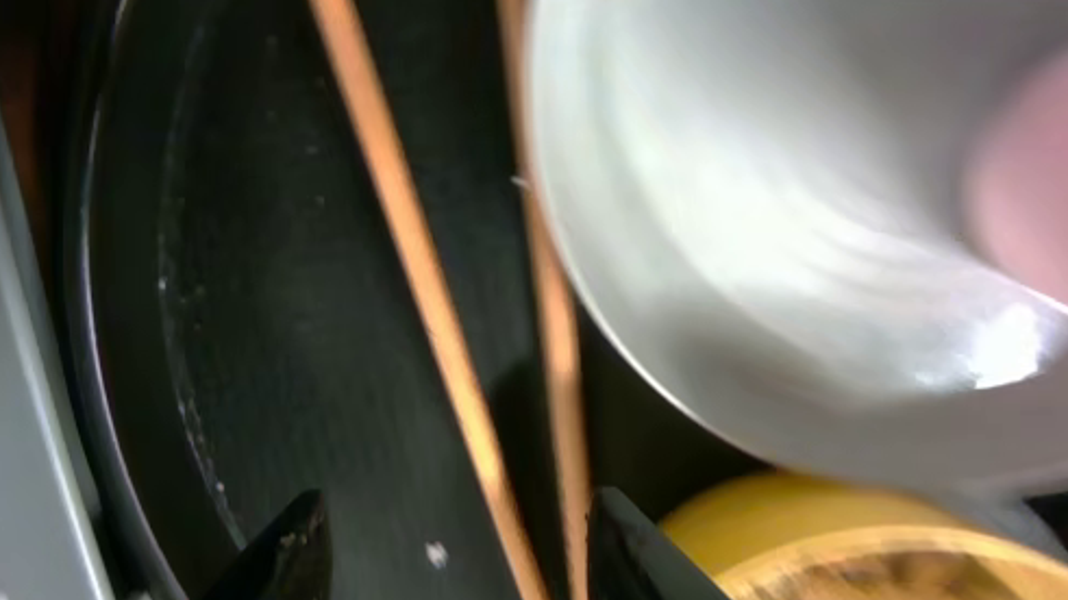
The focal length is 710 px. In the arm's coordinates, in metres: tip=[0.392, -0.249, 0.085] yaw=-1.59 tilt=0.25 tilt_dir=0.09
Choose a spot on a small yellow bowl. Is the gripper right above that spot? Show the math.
Small yellow bowl: pixel (775, 525)
Where the gripper would land: (477, 341)
Gap right in the image: about 0.066 m
Gap up in the image: about -0.030 m
Image right, in the arm's axes = (cos(yaw), sin(yaw)) = (cos(-1.59), sin(-1.59)) = (-0.019, -1.000)
Image up, in the arm's axes = (-sin(yaw), cos(yaw)) = (1.000, -0.019)
Move = gap right * image right + gap up * image up = 0.066 * (-0.019, -1.000) + (-0.030) * (1.000, -0.019) = (-0.031, -0.065) m
Target = tip + move = (0.392, -0.249) + (-0.031, -0.065) = (0.361, -0.314) m
Distance to move = sqrt((-0.031)^2 + (-0.065)^2) = 0.072 m
Lined up (within 0.02 m)? 0.072 >= 0.02, so no
